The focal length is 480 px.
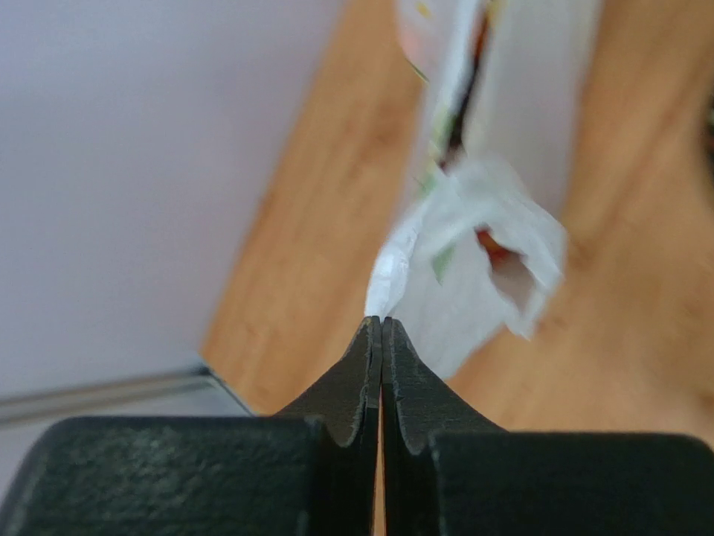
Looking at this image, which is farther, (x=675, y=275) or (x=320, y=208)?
(x=320, y=208)

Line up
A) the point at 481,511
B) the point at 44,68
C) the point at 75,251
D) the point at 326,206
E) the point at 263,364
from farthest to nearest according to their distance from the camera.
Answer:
the point at 263,364, the point at 326,206, the point at 75,251, the point at 44,68, the point at 481,511

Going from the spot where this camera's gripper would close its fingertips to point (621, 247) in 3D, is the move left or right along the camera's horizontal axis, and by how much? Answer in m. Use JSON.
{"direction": "right", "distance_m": 0.246}

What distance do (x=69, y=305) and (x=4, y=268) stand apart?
0.285 ft

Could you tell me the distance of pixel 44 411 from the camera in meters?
0.630

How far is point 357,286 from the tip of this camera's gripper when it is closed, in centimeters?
47.8

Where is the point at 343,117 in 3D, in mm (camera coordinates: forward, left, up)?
(654, 17, 202)

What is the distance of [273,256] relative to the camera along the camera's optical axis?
2.349 feet

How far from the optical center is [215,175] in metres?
0.634

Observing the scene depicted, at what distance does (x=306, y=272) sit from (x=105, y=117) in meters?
0.299

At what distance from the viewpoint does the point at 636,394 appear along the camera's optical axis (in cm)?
43.4

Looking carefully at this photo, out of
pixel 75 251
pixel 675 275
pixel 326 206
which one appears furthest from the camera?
pixel 326 206

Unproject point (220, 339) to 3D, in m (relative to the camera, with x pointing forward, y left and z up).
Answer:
(0.772, 0.213, -0.112)

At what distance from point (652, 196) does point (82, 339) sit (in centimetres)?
67.0

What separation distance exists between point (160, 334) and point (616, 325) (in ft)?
1.940

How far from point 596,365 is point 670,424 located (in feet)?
0.257

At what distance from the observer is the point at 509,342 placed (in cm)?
50.6

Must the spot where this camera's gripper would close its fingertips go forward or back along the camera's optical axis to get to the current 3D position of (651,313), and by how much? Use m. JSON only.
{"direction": "forward", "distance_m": 0.282}

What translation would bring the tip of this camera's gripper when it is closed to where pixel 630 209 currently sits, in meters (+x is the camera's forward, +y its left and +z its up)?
(0.297, -0.254, 0.076)

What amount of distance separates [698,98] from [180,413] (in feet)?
2.440

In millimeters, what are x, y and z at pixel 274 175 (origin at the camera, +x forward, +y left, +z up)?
(705, 118, 133)

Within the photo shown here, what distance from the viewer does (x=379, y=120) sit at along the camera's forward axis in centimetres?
62.0

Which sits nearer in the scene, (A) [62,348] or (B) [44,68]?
(B) [44,68]

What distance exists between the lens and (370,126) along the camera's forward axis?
627mm

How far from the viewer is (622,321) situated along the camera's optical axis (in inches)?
17.48

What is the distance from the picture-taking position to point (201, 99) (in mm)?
567

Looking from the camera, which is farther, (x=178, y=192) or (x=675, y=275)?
(x=178, y=192)
